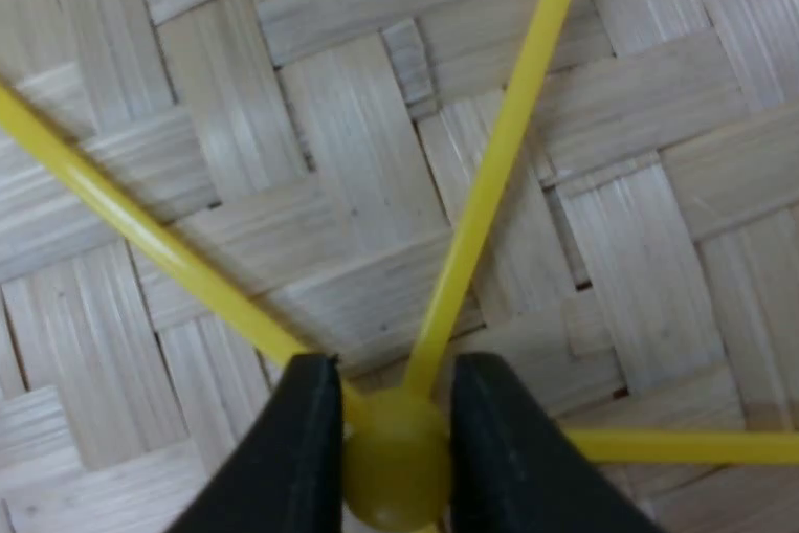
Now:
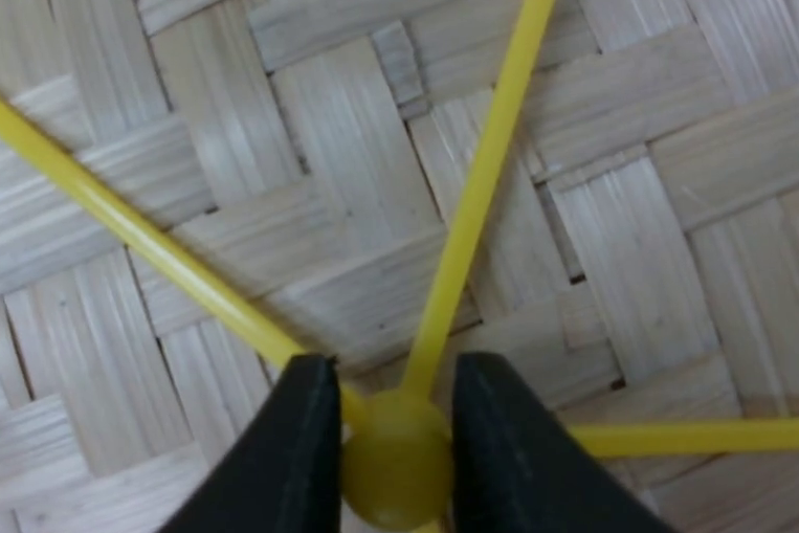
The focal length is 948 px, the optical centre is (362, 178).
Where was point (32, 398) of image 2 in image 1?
[27, 389]
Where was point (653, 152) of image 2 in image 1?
[665, 159]
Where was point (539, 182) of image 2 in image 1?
[548, 187]
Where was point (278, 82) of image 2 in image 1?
[285, 76]
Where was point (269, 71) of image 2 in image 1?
[277, 65]
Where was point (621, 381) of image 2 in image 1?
[624, 390]
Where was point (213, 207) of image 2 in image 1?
[215, 202]
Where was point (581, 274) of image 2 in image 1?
[587, 281]
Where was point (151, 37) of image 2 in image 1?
[157, 26]
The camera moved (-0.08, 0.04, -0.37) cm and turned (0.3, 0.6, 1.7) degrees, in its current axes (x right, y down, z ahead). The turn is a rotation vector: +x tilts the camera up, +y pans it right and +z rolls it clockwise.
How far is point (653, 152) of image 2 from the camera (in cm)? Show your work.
Match in image 1: (665, 159)
Lens distortion: small
Corrected for the turn = (665, 159) rotated by (-0.3, -0.6, -1.7) degrees = (653, 155)
Shift in y = 155 - 152 = 3 px, too small to triangulate
Estimated depth ≈ 13.0 cm
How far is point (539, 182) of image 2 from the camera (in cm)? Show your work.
Match in image 1: (548, 187)
Lens distortion: small
Corrected for the turn = (548, 187) rotated by (-0.3, -0.6, -1.7) degrees = (538, 187)
Shift in y = 187 - 182 = 5 px, too small to triangulate
Estimated depth ≈ 13.3 cm
